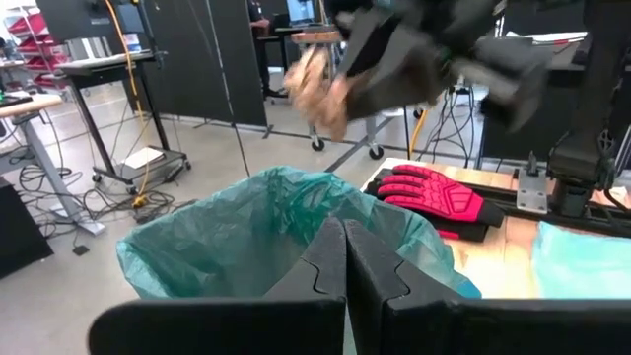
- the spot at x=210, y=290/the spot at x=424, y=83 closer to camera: The spot at x=424, y=83
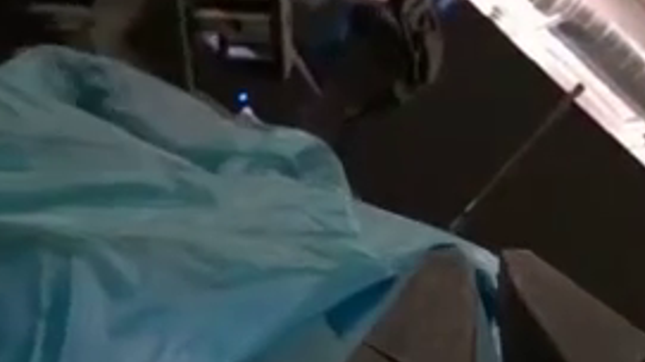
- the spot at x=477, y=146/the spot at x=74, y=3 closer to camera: The spot at x=74, y=3
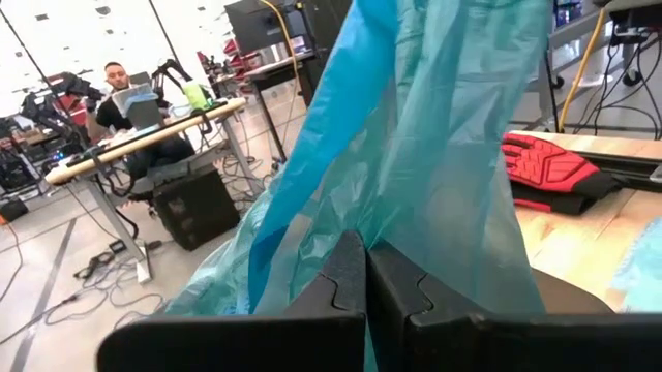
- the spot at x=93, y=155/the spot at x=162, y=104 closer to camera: The spot at x=93, y=155
